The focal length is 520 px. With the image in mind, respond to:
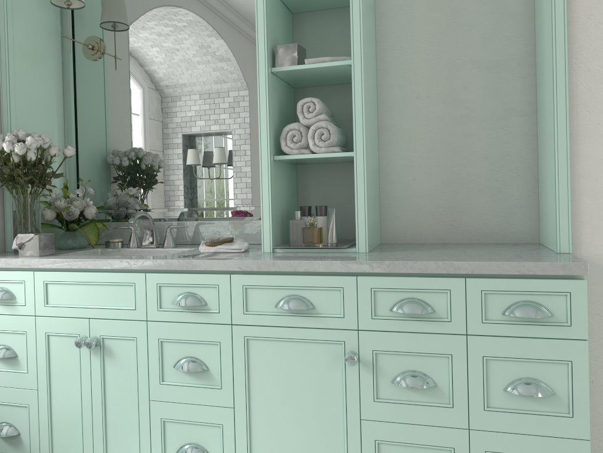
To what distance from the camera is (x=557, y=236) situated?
2.10 meters

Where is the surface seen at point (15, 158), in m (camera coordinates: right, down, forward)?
(-1.42, -0.23, 2.58)

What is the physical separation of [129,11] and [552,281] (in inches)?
106

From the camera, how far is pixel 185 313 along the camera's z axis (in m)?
2.25

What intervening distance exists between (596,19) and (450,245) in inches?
45.0

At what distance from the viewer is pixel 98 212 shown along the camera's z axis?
2995 millimetres

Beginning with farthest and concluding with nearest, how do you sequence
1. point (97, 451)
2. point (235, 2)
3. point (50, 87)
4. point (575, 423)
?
point (50, 87)
point (235, 2)
point (97, 451)
point (575, 423)

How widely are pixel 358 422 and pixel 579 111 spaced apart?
1.51 meters

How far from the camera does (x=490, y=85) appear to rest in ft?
8.43

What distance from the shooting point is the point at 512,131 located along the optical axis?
2547 millimetres

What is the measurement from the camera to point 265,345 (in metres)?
2.15

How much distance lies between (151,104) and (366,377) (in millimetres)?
2003

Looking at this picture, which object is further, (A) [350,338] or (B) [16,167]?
(B) [16,167]

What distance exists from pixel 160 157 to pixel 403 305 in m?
1.77

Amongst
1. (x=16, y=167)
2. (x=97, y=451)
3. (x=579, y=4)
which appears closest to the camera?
(x=579, y=4)

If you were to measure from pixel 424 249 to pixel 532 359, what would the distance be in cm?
69

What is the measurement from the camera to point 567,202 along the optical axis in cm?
209

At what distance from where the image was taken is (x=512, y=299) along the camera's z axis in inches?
74.4

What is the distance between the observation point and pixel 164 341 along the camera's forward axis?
7.49 feet

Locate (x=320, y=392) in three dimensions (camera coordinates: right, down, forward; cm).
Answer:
(8, 75, 209)

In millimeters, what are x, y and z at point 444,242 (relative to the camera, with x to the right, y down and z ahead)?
(726, 193, 2643)

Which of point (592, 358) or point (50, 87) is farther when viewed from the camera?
point (50, 87)
